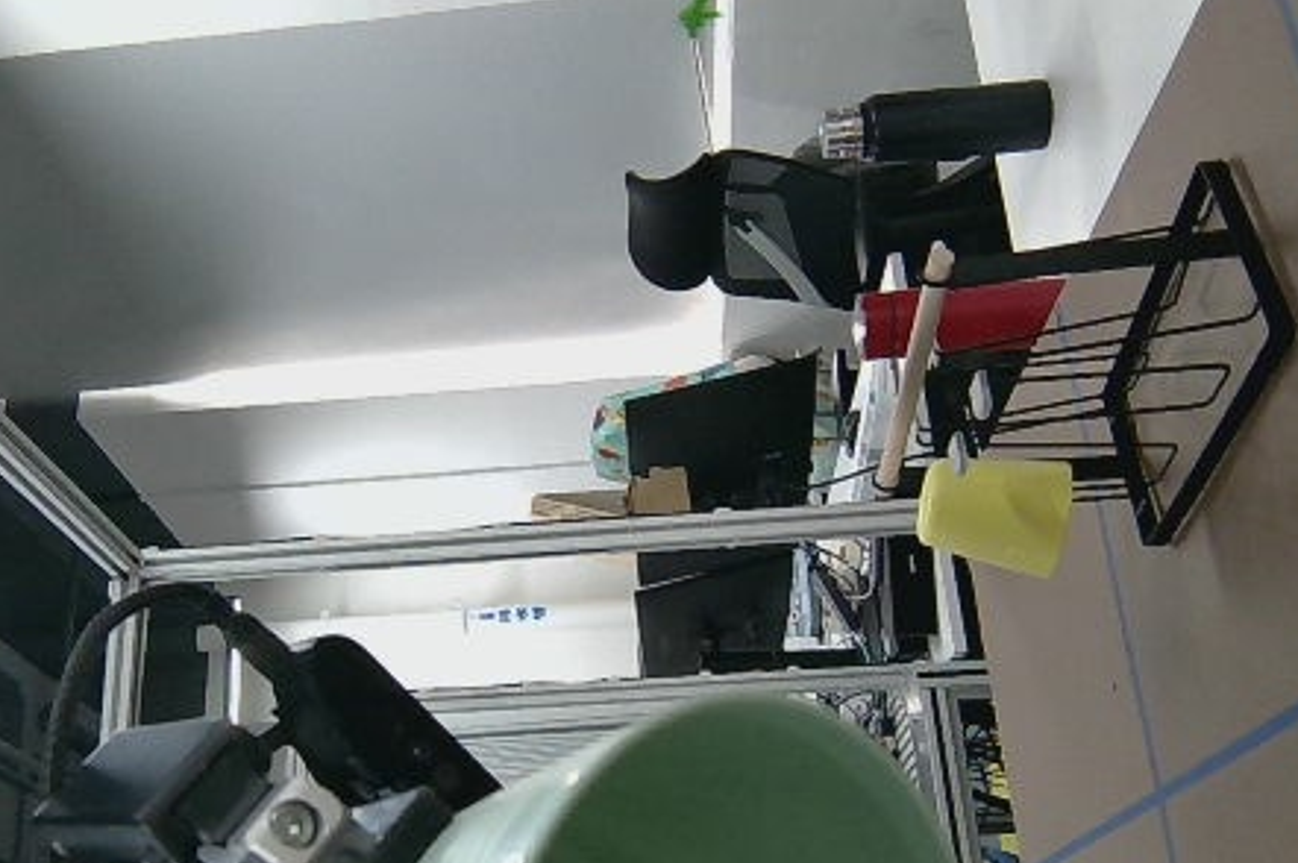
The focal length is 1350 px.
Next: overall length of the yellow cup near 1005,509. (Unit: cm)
About 9 centimeters
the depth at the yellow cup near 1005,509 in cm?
About 85 centimeters
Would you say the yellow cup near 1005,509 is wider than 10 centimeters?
Nope
